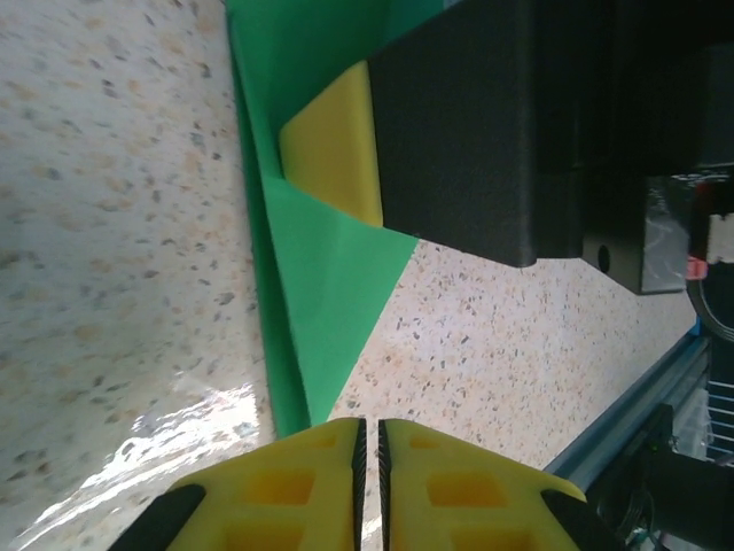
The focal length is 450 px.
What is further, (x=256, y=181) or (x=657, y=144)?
(x=256, y=181)

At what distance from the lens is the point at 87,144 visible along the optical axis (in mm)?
97

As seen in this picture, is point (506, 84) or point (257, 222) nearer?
point (506, 84)

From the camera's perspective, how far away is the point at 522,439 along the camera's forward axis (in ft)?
0.799

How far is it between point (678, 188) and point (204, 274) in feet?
0.350

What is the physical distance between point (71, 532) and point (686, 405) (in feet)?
1.972

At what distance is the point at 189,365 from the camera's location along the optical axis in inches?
4.52

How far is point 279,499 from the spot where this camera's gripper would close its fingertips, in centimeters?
2.7

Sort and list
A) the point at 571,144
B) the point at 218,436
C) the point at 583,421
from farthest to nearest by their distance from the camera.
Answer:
the point at 583,421
the point at 218,436
the point at 571,144

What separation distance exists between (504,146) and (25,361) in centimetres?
10.7

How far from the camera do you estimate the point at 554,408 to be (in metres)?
0.270

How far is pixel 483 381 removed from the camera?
0.213 meters

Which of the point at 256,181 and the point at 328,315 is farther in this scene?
the point at 328,315

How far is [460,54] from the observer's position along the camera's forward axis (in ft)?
0.283

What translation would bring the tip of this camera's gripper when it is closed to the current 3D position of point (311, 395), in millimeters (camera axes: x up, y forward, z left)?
(-4, 49, 19)

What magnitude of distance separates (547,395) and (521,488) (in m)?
0.221

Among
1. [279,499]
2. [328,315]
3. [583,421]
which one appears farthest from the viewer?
[583,421]

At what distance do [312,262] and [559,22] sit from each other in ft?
0.291

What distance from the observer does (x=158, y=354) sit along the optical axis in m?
0.110

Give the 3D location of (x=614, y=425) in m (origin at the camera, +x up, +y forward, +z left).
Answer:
(-0.118, 0.348, -0.194)

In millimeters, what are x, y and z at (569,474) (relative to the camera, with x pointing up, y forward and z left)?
(-133, 294, -134)

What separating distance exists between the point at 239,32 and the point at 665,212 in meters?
0.110

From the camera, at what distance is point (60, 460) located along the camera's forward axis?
0.316ft

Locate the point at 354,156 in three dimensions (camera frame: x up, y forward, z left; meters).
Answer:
(0.026, 0.098, 0.003)

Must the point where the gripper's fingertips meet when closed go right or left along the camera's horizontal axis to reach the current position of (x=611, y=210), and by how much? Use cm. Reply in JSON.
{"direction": "right", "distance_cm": 5.1}

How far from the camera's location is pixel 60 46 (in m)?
0.092

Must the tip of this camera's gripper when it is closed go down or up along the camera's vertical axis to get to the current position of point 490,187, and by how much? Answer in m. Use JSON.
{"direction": "up", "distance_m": 0.052}
